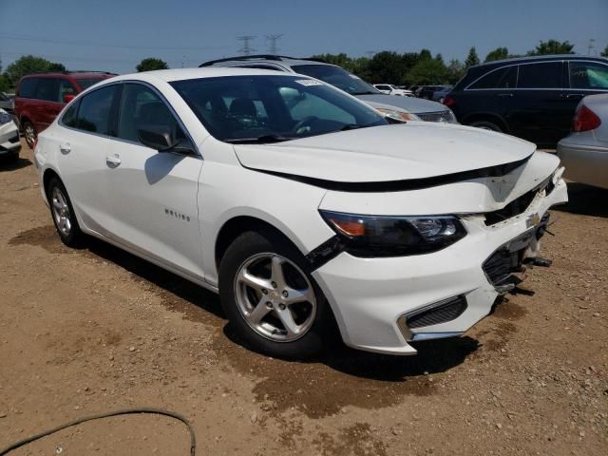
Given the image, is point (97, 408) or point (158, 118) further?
point (158, 118)

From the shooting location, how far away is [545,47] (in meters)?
71.6

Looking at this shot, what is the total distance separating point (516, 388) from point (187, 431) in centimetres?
165

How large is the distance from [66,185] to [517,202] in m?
3.68

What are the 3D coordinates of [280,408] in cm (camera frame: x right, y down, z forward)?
(-11, 89, 266)

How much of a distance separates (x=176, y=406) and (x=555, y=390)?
1.91 meters

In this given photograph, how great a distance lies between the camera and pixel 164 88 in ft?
11.9

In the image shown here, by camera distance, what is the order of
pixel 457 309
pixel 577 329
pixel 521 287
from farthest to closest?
pixel 521 287 → pixel 577 329 → pixel 457 309

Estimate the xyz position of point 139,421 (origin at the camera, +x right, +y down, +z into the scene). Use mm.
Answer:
(-796, 933, 2613)

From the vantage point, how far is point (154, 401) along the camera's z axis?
276 centimetres

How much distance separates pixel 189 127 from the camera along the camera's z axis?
3.32 meters

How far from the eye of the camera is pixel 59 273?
4602 mm

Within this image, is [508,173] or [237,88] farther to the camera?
[237,88]

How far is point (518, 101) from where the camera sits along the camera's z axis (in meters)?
8.48

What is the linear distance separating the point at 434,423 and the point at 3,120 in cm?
1080

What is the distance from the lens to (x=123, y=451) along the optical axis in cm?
242

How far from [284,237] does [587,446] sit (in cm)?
165

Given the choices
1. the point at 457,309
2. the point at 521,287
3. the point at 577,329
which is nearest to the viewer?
the point at 457,309

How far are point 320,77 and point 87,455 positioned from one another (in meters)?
6.81

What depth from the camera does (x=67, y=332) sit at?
11.6 ft

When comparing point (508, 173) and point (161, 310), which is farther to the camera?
point (161, 310)

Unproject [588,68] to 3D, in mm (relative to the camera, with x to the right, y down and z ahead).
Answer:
(4225, -2363, 8039)

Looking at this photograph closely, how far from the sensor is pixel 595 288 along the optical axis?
154 inches
